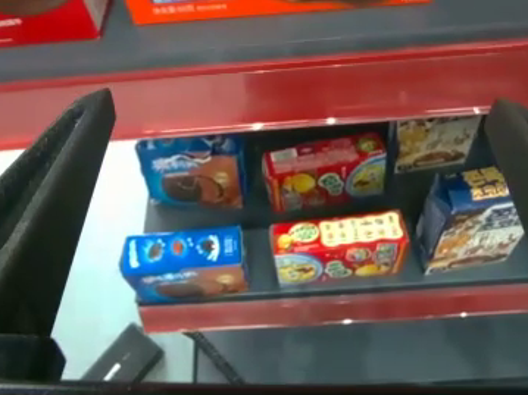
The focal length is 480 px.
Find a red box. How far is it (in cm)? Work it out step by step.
Pixel: (347, 247)
Endpoints: (274, 256), (407, 240)
Size in the image = sqrt((407 - 274)^2 + (256 - 240)^2) = 134 px
Real size: about 14.3 cm
Depth = focal length * real size / size in the image = 480 * 14.3 / 134 = 51.2 cm
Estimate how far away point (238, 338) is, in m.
0.93
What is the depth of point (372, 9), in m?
0.26
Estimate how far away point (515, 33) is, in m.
0.25
